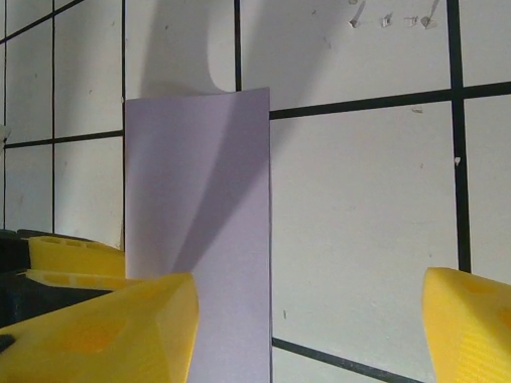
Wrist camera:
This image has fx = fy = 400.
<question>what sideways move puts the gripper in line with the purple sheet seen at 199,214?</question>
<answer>left by 5.4 centimeters</answer>
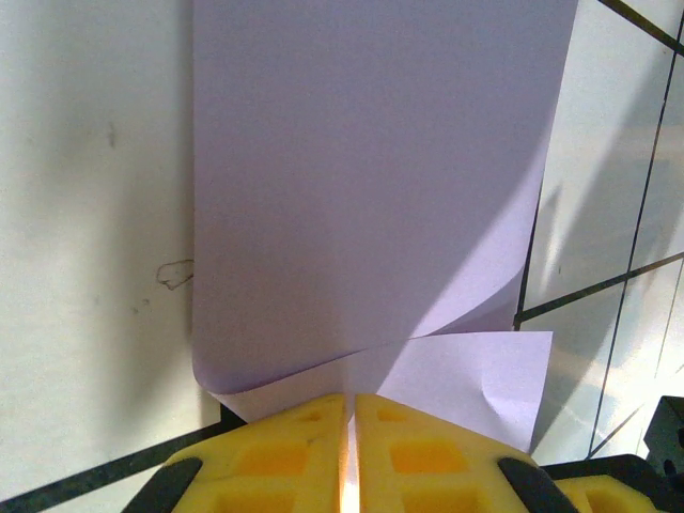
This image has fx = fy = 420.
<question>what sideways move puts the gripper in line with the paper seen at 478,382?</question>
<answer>right by 3.8 centimeters</answer>
